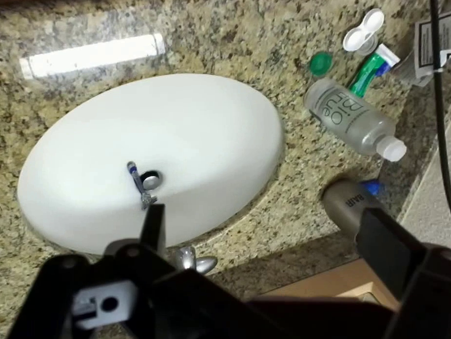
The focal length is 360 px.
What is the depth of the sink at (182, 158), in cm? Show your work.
Real size ~ 40.8 cm
Edge pixels: (17, 184), (284, 142)
Size in the image = sqrt((284 - 17)**2 + (184 - 142)**2) = 270 px
Depth = focal length * real size / size in the image = 360 * 40.8 / 270 = 54.4 cm
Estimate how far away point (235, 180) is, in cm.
62.6
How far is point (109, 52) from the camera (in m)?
0.41
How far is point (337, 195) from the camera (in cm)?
68.4
